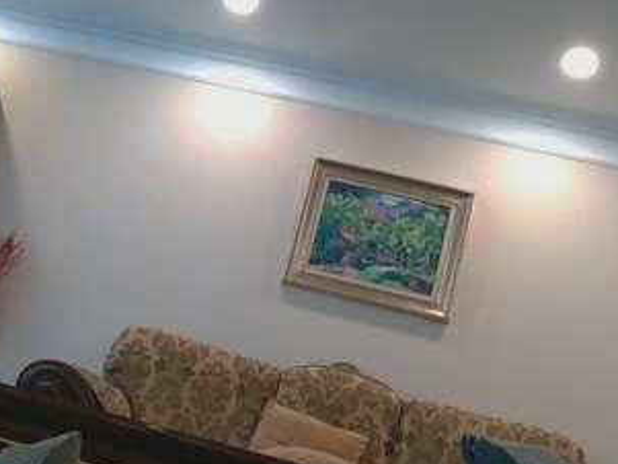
Q: the camera and point 165,360 more than 5 m apart?
A: no
Q: Camera-wise, point 380,237 or point 563,440, which is closer?
A: point 563,440
Q: For this image, is the camera closer to point 152,360 or not, when compared with point 29,118?
A: yes
